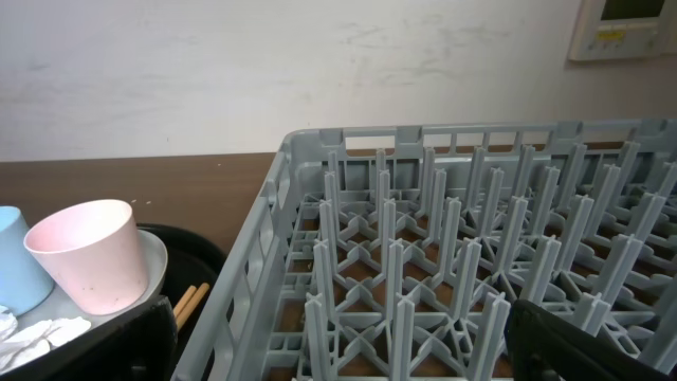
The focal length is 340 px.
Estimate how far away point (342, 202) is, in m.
0.440
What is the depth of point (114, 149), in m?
0.648
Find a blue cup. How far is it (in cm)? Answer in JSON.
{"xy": [26, 284], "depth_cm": 31.2}
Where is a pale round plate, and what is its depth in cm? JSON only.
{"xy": [57, 307], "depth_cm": 32.4}
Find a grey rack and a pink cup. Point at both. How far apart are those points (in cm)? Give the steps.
Grey rack: pixel (379, 315), depth ≈ 28.0 cm
Pink cup: pixel (65, 236), depth ≈ 30.3 cm
Gap in the image plane ≈ 28.3 cm
Depth gap = 30.3 - 28.0 = 2.3 cm
Straight-line distance = √(gap in the image plane² + depth gap²) = √(28.3² + 2.3²) = 28.4 cm
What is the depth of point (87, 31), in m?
0.548
